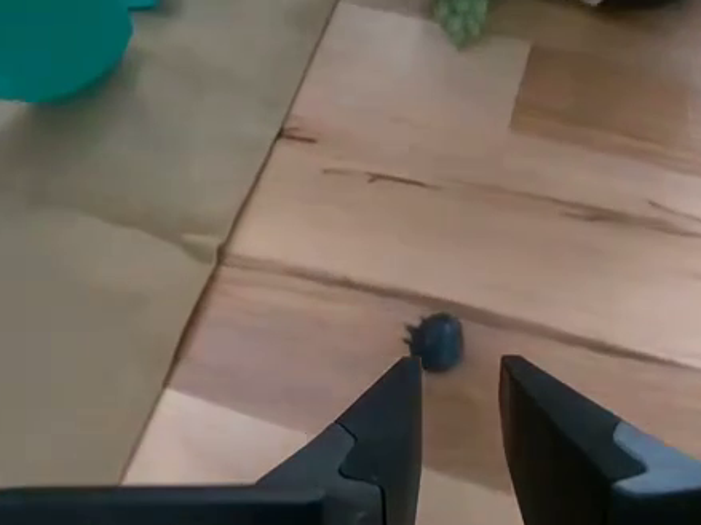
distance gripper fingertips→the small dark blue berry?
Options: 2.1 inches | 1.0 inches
1.0 inches
